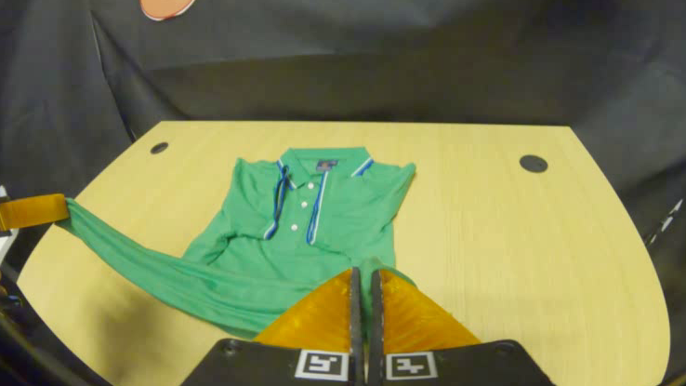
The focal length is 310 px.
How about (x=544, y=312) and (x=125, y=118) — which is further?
(x=125, y=118)

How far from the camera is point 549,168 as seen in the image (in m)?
0.43

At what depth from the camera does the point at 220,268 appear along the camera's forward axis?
379mm

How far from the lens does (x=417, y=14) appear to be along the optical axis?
1.383 feet

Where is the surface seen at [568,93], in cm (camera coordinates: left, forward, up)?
(-46.4, 44.6, 21.2)

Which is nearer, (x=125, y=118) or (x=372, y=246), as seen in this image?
(x=372, y=246)

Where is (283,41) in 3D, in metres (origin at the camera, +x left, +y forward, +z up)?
(0.132, 0.524, 0.344)

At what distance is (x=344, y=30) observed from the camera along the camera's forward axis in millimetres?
480

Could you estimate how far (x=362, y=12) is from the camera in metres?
0.45

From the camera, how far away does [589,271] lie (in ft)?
0.92

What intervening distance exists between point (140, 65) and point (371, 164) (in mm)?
770

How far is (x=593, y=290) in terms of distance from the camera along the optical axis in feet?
0.85

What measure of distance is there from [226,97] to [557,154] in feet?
2.50

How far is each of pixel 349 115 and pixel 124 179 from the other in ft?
1.90

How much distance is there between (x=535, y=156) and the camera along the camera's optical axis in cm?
46.4

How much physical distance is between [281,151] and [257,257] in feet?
0.91

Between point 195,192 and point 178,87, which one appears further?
point 178,87
